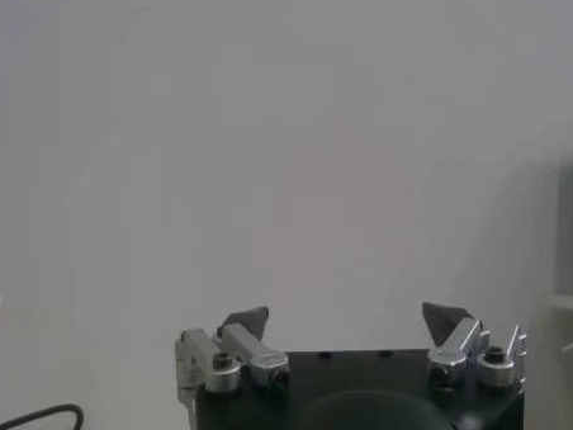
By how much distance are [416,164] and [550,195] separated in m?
0.23

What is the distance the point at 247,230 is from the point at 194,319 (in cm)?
12.6

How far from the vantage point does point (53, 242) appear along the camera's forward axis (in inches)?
20.06

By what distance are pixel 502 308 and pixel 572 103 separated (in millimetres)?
358

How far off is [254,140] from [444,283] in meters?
0.33

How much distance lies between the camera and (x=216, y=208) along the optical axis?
536 mm

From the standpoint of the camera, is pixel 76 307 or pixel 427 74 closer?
pixel 76 307

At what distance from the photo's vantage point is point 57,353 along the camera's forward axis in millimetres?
505

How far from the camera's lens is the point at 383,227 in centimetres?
56.5

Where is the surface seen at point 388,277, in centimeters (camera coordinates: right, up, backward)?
(14.1, -8.5, -56.0)

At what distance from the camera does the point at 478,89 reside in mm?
605

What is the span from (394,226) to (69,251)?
40.4 centimetres

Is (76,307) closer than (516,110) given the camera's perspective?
Yes

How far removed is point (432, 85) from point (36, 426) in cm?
66.3

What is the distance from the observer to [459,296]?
0.57m

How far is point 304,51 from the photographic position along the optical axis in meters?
0.56

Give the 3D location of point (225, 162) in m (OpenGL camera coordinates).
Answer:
(-0.075, 0.065, -0.541)

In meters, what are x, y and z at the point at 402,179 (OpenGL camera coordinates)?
(0.164, 0.050, -0.575)

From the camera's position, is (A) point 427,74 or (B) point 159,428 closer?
(B) point 159,428

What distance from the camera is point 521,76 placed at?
619 mm

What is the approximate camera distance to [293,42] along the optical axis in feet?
1.84
